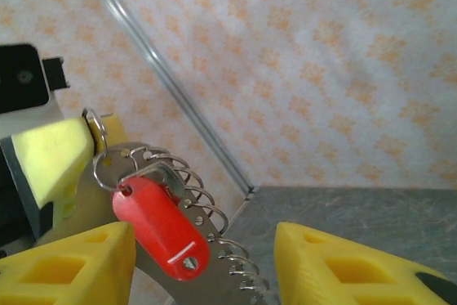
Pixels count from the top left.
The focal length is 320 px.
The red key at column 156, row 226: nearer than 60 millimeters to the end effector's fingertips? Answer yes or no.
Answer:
yes
